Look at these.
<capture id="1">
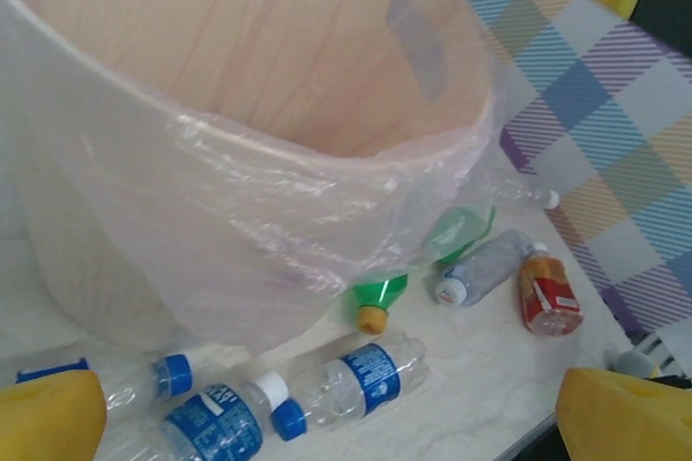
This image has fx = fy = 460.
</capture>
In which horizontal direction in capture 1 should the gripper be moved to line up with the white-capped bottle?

Left

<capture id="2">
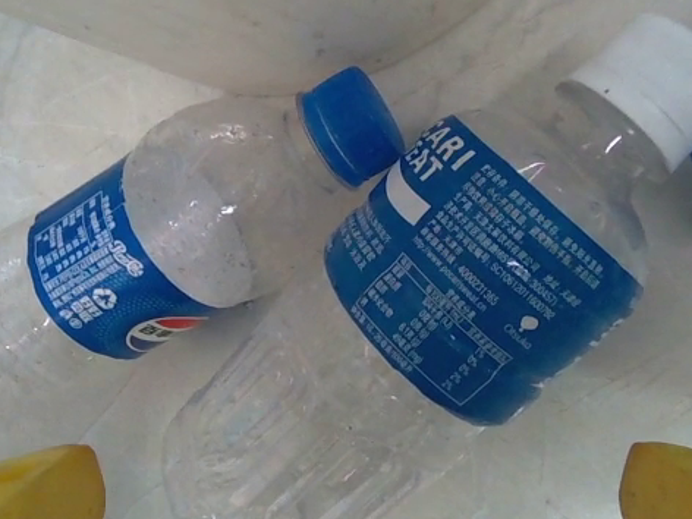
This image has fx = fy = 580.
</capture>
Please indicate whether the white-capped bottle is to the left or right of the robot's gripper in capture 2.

Right

